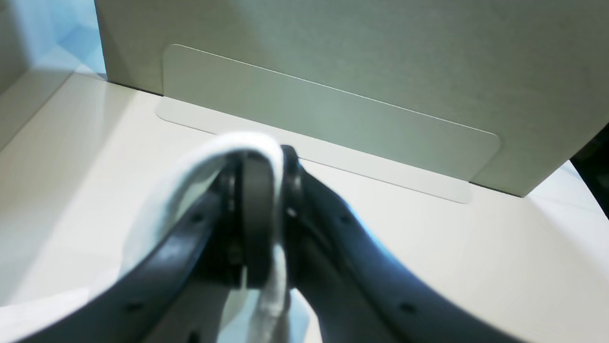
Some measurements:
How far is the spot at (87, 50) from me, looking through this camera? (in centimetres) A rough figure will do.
55 cm
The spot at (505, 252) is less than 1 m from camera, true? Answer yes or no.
Yes
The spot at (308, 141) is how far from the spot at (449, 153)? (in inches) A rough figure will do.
9 in
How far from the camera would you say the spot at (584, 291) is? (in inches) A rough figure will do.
20 in
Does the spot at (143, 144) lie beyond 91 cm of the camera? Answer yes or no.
No
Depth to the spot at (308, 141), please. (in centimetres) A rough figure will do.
55 cm
